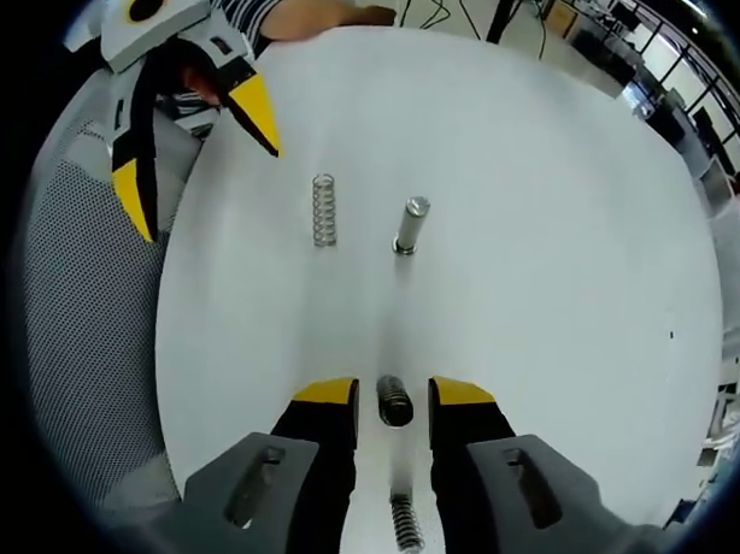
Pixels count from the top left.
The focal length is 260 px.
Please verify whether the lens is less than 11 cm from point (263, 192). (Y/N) N
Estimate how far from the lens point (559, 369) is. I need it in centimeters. 15.1 cm
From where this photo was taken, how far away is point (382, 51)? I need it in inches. 9.5 in
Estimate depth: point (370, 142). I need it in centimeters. 19.8 cm
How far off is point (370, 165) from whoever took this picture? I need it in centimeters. 19.2 cm
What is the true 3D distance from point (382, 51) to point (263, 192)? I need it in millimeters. 260 mm
